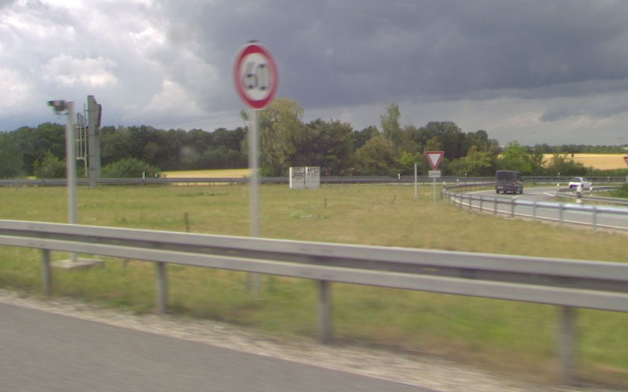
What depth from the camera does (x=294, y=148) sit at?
72393 mm

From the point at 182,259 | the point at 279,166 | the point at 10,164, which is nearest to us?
the point at 182,259

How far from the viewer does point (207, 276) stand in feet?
32.3

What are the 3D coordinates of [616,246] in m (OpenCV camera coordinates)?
(7.69, 1.24, 15.61)

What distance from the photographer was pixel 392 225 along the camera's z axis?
21.6 m

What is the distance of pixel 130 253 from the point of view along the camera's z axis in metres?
6.53

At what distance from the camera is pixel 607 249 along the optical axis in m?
14.5

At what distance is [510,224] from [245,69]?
1805 centimetres

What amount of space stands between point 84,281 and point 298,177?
50860 mm

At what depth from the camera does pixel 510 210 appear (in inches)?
1220

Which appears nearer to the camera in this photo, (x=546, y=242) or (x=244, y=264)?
(x=244, y=264)

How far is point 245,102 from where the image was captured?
699 cm

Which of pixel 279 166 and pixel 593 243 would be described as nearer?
pixel 593 243

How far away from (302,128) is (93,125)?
28309 millimetres

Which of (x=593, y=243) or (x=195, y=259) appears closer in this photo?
(x=195, y=259)

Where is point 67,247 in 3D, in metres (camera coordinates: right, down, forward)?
(-2.79, 0.56, 7.14)

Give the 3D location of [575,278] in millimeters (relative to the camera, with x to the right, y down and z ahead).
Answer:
(4276, 1290, 10110)

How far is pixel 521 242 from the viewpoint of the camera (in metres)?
16.0

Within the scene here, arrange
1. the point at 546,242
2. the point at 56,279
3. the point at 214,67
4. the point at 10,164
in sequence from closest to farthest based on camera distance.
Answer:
the point at 214,67 < the point at 56,279 < the point at 546,242 < the point at 10,164

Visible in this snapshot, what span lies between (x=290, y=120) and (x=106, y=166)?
68.3 feet

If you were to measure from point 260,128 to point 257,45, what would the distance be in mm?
66719

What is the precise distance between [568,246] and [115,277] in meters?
11.2

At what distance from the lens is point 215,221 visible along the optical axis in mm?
20350
